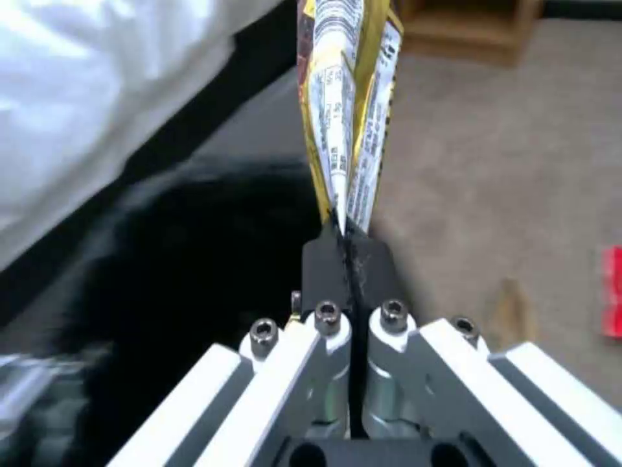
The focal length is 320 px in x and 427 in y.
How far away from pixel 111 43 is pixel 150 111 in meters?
0.103

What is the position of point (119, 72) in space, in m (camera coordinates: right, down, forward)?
(-0.305, -0.192, 0.497)

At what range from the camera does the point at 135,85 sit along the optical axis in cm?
52.3

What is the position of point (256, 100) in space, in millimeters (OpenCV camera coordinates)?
(-140, -256, 803)

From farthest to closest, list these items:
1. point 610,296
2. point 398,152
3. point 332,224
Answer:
point 398,152 → point 610,296 → point 332,224

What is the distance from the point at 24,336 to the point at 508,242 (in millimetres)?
930

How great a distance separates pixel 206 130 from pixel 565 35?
1.177 metres

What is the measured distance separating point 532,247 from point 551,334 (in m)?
0.151

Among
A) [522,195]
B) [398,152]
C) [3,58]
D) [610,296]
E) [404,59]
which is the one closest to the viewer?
[3,58]

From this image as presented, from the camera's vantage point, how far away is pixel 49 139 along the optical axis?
0.449 metres

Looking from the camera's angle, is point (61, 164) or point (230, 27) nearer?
point (61, 164)

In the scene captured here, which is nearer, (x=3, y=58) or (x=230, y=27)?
(x=3, y=58)

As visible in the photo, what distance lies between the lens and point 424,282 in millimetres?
638

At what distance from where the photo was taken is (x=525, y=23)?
1.010m

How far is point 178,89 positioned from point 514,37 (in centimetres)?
99.5

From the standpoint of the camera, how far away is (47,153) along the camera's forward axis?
45.2cm

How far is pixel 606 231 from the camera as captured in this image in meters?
0.625

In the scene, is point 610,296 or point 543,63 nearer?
point 610,296

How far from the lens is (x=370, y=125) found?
0.461 feet

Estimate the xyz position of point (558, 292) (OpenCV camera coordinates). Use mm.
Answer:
(454, 80, 576)

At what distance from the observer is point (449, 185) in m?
0.770

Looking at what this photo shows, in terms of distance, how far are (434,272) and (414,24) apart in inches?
32.61

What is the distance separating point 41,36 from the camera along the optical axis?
420 mm
